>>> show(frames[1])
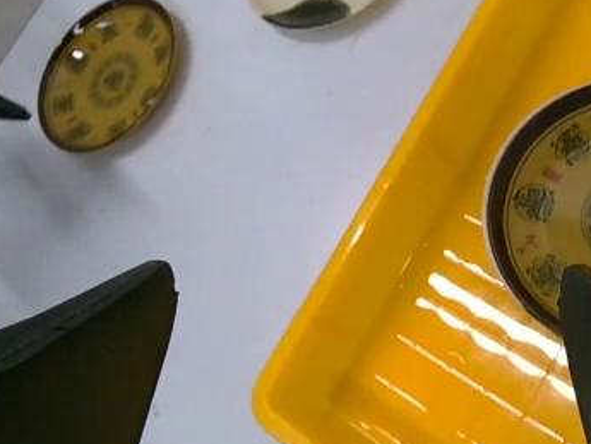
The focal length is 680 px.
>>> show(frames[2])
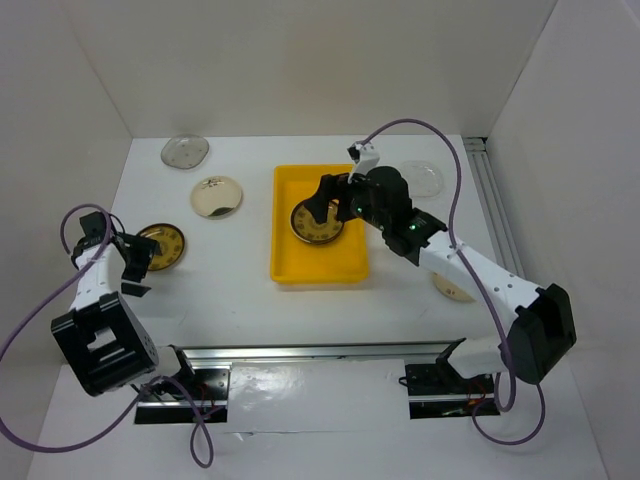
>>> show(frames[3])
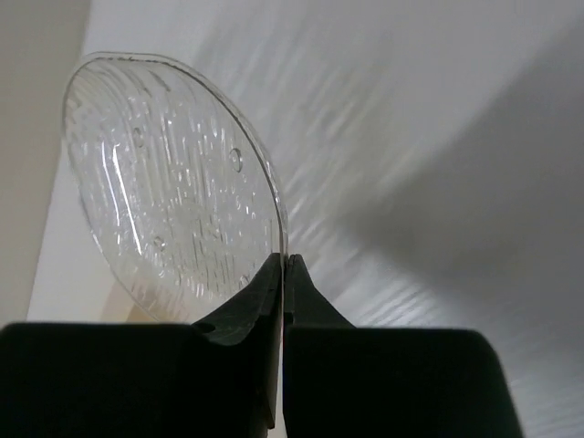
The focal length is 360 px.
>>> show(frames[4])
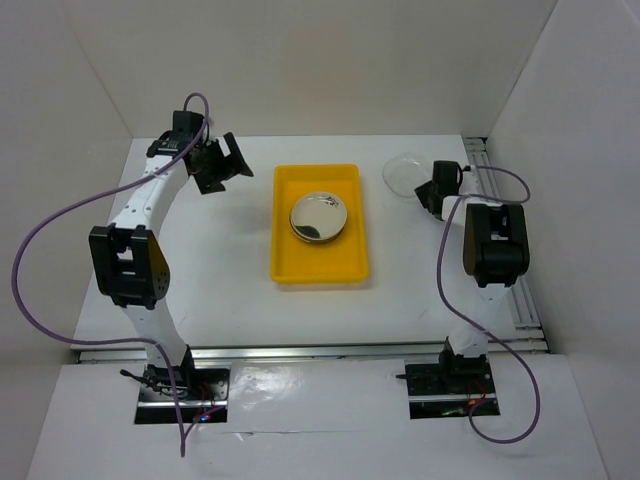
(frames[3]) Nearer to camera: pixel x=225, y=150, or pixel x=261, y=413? Pixel x=261, y=413, I think.
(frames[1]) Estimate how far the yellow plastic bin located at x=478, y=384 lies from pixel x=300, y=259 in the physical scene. Looks like 0.147 m.
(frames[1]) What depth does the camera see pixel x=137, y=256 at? Pixel x=137, y=256 sits about 0.535 m away.
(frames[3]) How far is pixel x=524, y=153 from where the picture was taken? That's 0.114 m.
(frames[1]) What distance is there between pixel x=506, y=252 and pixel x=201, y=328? The distance is about 0.225 m.
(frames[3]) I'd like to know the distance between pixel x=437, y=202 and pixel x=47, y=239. roughly 0.442 m
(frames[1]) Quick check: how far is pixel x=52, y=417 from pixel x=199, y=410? Roughly 0.376 m.
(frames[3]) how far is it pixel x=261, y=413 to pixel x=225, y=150 roughly 0.120 m
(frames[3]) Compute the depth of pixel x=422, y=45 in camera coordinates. Around 0.127 m.
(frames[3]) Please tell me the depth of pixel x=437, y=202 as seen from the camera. 0.134 m or so.
